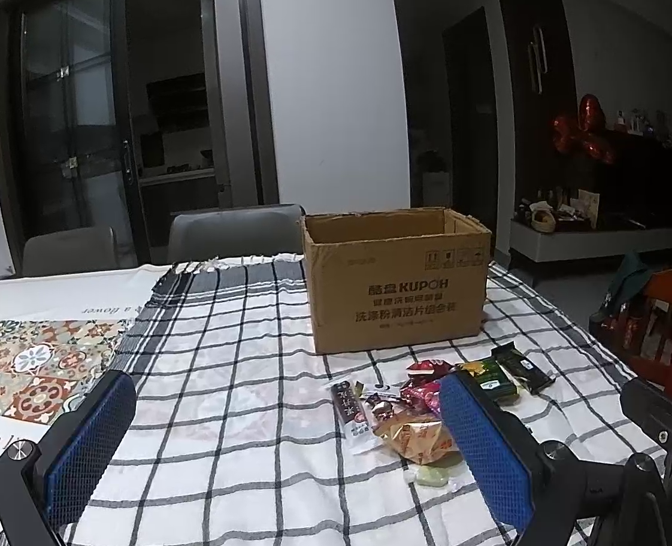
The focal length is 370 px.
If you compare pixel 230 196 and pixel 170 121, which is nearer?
pixel 230 196

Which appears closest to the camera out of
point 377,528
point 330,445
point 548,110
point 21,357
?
point 377,528

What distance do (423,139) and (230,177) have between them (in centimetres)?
255.3

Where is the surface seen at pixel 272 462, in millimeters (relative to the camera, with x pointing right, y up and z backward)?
(-54, -174, -303)

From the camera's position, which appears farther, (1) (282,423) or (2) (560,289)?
(2) (560,289)

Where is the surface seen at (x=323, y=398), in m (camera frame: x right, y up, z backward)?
(-0.012, -0.139, -0.392)

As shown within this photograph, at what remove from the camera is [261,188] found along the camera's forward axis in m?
1.584

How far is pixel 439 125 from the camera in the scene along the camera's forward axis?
355.3cm

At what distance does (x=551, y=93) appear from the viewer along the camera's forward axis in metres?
2.192

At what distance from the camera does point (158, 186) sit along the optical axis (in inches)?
129.50

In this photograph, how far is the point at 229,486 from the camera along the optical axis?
273mm

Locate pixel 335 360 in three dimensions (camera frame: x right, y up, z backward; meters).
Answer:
(0.000, -0.111, -0.461)

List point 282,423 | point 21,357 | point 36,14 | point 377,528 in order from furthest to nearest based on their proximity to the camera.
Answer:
point 36,14
point 21,357
point 282,423
point 377,528

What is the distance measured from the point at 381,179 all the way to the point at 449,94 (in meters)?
2.434

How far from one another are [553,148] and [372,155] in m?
1.736

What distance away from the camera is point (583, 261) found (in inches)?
97.95

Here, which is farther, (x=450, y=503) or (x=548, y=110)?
(x=548, y=110)

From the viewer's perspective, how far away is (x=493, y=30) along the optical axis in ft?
7.316

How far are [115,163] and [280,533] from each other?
1.823 meters

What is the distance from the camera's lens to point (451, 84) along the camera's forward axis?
324.7 cm

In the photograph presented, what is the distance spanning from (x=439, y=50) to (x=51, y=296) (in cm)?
390.6

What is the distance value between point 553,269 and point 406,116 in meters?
1.762

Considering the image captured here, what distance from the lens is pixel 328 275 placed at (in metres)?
0.427
